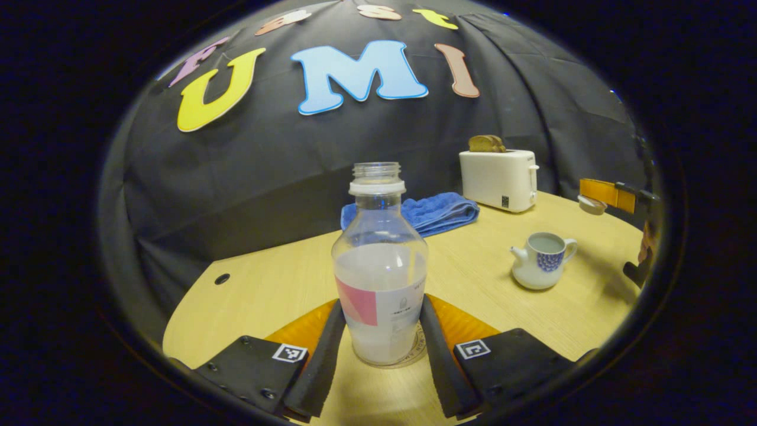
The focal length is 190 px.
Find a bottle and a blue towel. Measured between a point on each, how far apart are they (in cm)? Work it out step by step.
Bottle: pixel (379, 250), depth ≈ 9.4 cm
Blue towel: pixel (442, 212), depth ≈ 42.4 cm
Gap across the image ≈ 15.6 cm
Depth gap = 42.4 - 9.4 = 33.0 cm
Distance = √(gap across the image² + depth gap²) = √(15.6² + 33.0²) = 36.5 cm
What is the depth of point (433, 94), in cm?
46.6
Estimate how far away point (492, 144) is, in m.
0.407
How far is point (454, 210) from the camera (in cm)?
41.5
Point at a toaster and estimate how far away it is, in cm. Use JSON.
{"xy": [498, 172], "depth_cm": 40.6}
